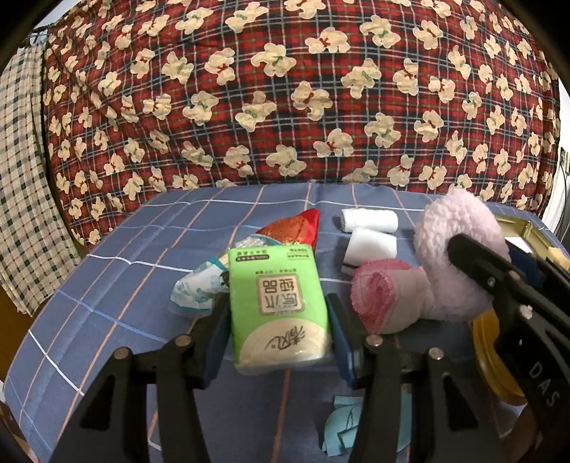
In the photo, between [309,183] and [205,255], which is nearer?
[205,255]

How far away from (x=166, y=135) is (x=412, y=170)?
0.534 meters

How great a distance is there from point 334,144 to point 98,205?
705mm

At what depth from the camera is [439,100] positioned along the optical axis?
0.894 ft

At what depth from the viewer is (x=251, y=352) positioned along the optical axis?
0.087 meters

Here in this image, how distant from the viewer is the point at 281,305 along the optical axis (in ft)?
0.335

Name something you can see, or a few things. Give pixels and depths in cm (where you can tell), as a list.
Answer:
- rolled pink cloth [385, 295]: 13.9 cm
- crumpled clear wrapper [194, 289]
- red satin pouch [299, 228]: 22.9 cm
- green tissue pack [280, 306]: 10.2 cm
- blue checked counter [106, 285]: 21.5 cm

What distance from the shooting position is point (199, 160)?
1.403 ft

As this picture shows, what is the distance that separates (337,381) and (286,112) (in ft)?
1.299

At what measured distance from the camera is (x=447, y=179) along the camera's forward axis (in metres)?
0.381

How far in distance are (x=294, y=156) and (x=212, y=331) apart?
0.380m

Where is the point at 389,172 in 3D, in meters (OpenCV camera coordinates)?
(0.232, -0.150, 0.398)

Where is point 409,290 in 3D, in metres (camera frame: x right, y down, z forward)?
(0.098, 0.035, 0.139)

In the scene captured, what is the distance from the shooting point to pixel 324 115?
1.103ft

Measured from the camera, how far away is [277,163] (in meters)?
0.412

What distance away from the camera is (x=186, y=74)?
295mm

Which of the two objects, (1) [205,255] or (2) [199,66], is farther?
(2) [199,66]

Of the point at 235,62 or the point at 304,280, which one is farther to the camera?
the point at 235,62
